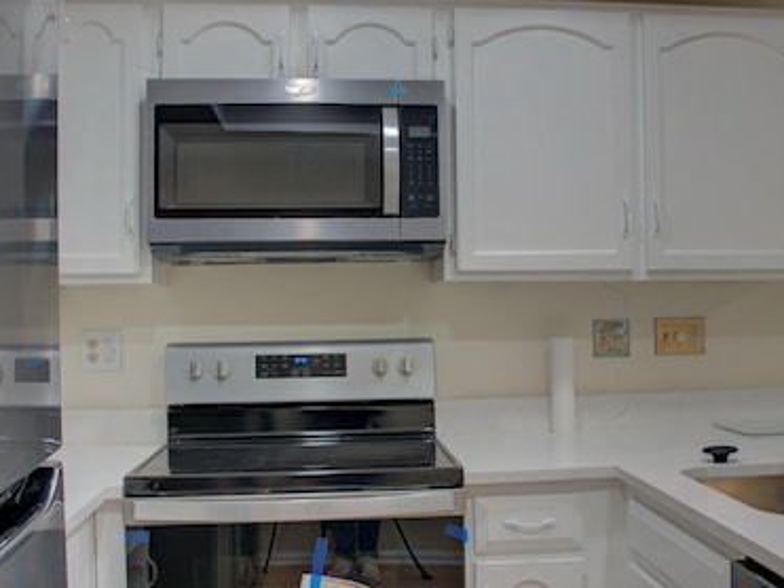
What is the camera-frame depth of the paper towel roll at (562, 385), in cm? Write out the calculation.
Edges: (560, 336), (562, 434)
True span parallel to the image plane ≈ 28.1 cm
Apparent span = sqrt((562 - 560)^2 + (434 - 336)^2) = 98 px
Focal length ≈ 690 px
Distance = focal length * true span / apparent span = 690 * 28.1 / 98 = 197.8 cm
